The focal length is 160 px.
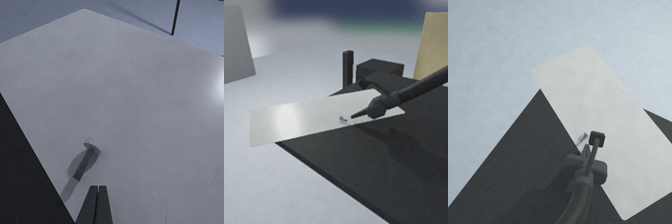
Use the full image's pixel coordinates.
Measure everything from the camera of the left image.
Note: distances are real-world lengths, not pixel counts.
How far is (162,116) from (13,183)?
162 mm

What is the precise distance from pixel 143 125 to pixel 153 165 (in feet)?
0.144

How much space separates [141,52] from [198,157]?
18.3cm

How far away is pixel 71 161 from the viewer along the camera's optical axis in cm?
15.2

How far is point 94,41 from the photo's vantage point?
0.296 meters

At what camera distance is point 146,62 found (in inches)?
9.35

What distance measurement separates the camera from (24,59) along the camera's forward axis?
0.285m

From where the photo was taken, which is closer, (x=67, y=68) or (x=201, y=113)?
(x=201, y=113)

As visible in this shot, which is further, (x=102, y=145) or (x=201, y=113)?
(x=201, y=113)

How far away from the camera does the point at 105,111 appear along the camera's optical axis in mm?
187

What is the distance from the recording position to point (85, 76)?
0.766 ft

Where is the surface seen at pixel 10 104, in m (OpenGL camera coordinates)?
(-0.139, 0.011, -0.214)

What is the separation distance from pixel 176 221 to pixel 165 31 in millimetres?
2365

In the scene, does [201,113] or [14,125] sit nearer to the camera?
[201,113]

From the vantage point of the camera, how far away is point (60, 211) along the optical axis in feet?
0.419

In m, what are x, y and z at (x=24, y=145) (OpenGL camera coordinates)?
(-0.096, -0.037, -0.171)

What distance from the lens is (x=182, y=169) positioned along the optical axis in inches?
5.38

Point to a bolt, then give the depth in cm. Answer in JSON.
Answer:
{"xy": [92, 148], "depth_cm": 14.4}
